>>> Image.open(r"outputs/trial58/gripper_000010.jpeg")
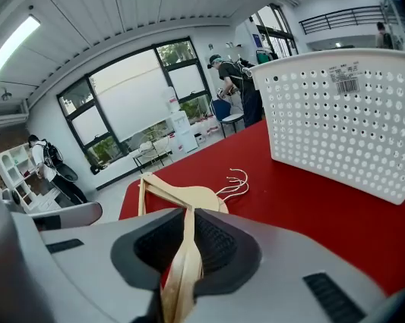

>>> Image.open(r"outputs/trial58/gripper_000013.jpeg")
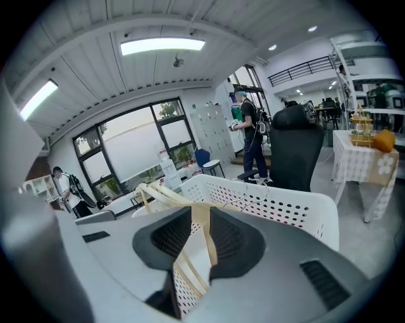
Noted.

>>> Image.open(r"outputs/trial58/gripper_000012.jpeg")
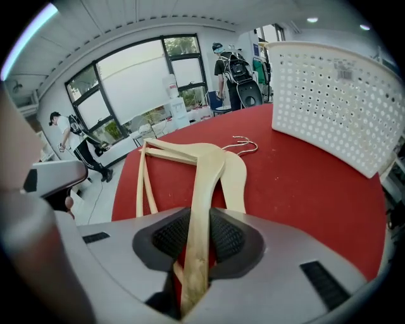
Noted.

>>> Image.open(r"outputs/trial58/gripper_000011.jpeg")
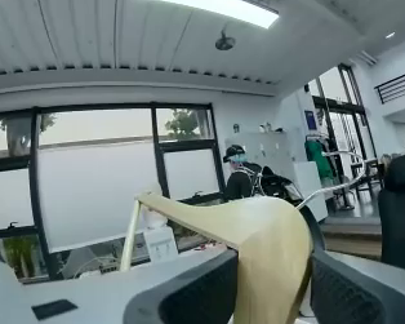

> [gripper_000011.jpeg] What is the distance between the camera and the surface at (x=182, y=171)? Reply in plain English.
It's 10.2 feet away.
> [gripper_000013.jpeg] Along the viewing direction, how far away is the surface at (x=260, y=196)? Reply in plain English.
0.6 feet.
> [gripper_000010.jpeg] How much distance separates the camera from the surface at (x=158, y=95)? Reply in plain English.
About 7.7 feet.
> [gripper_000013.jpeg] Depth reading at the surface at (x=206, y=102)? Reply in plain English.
9.8 feet from the camera.
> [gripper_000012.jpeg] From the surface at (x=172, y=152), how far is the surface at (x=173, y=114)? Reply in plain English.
6.8 feet
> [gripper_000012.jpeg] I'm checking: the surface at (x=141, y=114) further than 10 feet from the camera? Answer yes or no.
No.
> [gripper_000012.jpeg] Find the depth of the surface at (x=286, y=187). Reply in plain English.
Around 0.4 feet.
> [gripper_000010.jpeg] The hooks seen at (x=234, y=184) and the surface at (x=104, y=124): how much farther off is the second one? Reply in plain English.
5.9 feet behind.
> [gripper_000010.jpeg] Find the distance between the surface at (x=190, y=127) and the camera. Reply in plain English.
Maybe 7.5 feet.
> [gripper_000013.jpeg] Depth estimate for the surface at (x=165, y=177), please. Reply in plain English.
7.6 feet or so.
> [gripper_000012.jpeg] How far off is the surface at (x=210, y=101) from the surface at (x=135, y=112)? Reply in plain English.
My estimate is 6.4 feet.
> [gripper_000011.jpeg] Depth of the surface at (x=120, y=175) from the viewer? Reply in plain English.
9.4 feet from the camera.
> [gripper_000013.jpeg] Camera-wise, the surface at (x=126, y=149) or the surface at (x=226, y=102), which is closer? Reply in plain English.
The surface at (x=126, y=149), it seems.
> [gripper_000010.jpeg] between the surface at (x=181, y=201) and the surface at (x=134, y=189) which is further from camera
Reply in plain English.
I think the surface at (x=134, y=189).
